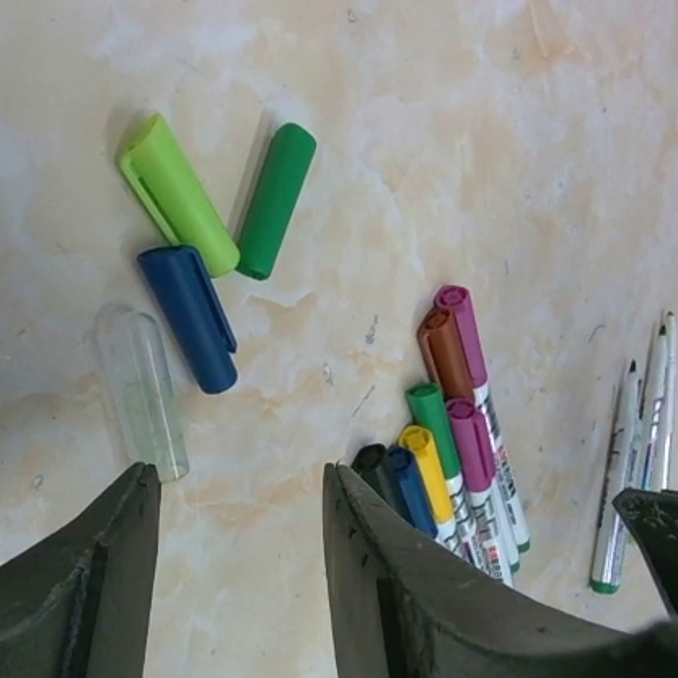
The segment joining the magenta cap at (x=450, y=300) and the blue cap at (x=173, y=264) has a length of 0.13 metres.
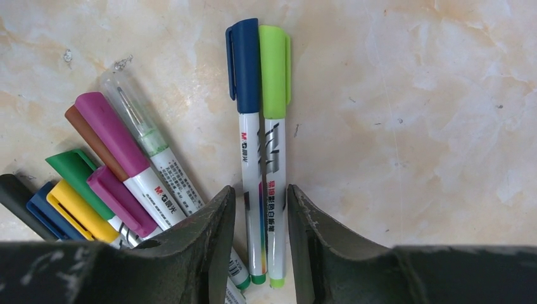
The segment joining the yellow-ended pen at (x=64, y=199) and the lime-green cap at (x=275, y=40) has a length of 0.13 metres.
